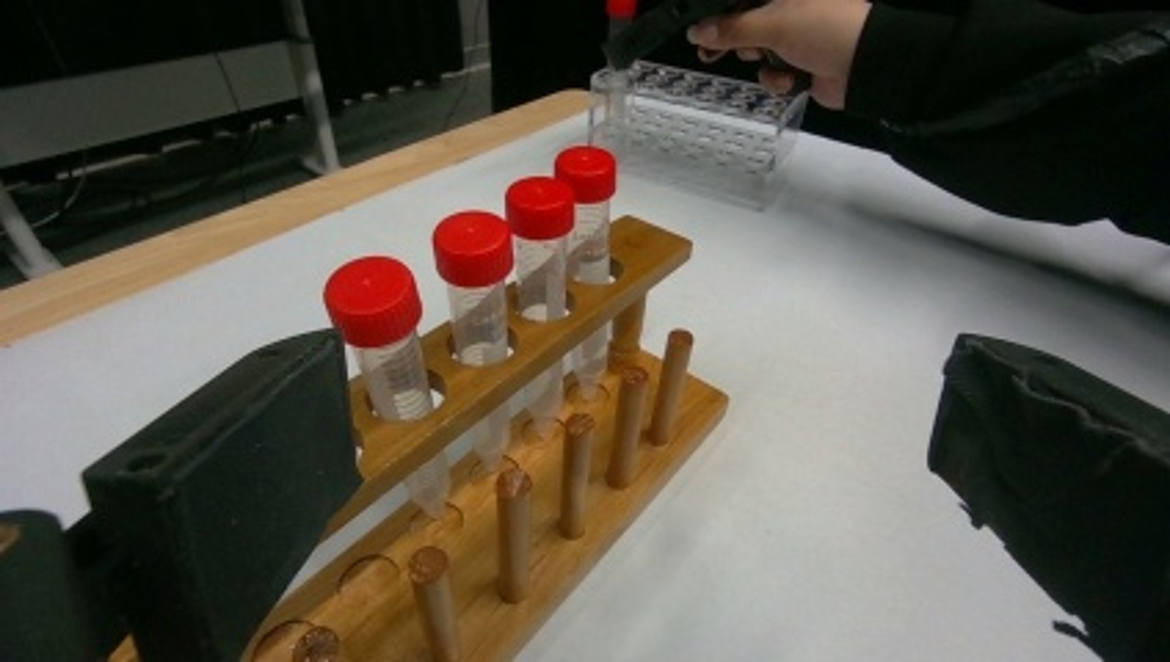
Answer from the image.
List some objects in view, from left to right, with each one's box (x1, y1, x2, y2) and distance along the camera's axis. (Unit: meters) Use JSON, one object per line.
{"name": "wooden test tube rack", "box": [243, 218, 728, 662], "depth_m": 0.198}
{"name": "clear plastic tube rack", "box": [588, 61, 806, 210], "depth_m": 0.445}

